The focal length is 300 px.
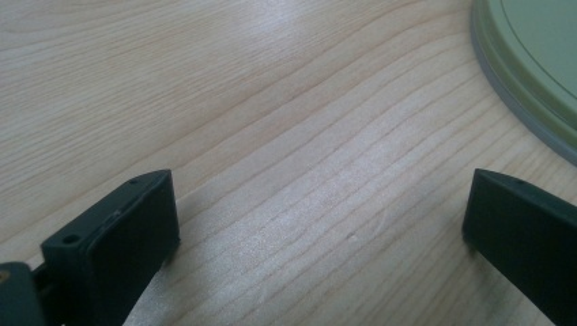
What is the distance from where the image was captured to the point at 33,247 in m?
0.094

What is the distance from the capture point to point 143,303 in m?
0.087

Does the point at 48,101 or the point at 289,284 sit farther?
the point at 48,101

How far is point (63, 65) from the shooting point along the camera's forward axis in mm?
128

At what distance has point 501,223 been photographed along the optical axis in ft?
0.239

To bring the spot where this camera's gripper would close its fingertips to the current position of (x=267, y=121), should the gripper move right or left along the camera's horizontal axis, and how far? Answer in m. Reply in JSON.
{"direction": "left", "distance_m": 0.018}

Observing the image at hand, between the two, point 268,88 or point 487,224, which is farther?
point 268,88

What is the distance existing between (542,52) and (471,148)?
0.049 metres

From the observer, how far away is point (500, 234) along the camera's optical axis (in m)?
0.074

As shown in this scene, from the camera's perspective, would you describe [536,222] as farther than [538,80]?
No

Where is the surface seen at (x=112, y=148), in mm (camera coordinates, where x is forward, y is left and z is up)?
(110, 66, 5)

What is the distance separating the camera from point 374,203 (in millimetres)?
100

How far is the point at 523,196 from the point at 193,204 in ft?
0.303

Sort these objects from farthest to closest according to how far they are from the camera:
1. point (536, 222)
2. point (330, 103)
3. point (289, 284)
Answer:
point (330, 103) > point (289, 284) > point (536, 222)

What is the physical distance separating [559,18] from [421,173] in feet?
0.315

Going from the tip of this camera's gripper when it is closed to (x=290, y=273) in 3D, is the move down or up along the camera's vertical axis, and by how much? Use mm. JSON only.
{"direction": "down", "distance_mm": 26}

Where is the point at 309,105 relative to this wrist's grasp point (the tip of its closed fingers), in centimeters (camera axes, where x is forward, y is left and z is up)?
(0.4, 0.1, 3.1)

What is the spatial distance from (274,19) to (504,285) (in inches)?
5.43

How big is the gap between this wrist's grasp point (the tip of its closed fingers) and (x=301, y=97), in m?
0.035

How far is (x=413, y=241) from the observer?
95 mm

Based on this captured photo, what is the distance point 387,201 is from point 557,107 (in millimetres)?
71

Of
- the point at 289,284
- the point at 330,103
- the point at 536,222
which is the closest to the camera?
the point at 536,222

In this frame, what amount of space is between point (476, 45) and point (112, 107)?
15.8cm

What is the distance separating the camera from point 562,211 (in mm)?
61

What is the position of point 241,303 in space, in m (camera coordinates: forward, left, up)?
(0.087, 0.014, -0.042)

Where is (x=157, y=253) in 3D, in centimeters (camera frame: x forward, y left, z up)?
(7.4, 3.3, -2.3)

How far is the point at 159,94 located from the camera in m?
0.121
